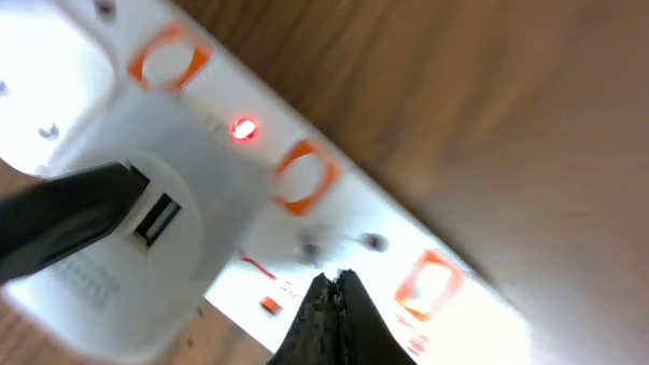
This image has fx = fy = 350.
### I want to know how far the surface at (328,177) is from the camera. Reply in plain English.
Roughly 0.11 m from the viewpoint.

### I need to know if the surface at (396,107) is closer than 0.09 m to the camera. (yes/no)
no

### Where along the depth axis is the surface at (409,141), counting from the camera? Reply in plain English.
Around 0.13 m.

